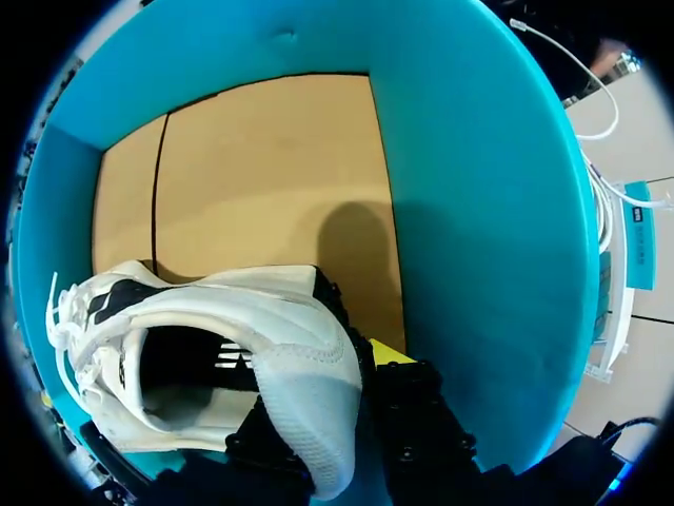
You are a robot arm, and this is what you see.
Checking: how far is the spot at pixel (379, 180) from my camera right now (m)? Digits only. 0.158
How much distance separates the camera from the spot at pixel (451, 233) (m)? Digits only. 0.089
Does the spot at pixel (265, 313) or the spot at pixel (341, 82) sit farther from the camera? spot at pixel (341, 82)
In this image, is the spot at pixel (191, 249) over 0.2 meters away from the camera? No.
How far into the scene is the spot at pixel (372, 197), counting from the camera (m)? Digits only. 0.158
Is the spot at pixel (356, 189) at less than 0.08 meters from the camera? No.
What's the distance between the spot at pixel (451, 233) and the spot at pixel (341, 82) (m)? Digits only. 0.169
